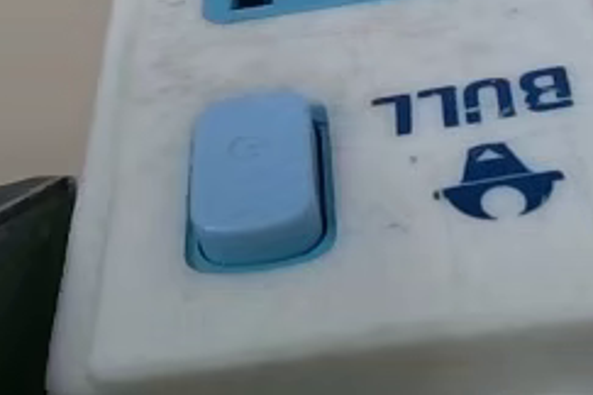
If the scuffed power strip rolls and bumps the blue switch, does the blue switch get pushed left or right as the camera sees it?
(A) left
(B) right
(A) left
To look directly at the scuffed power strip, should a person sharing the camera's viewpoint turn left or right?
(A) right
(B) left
(A) right
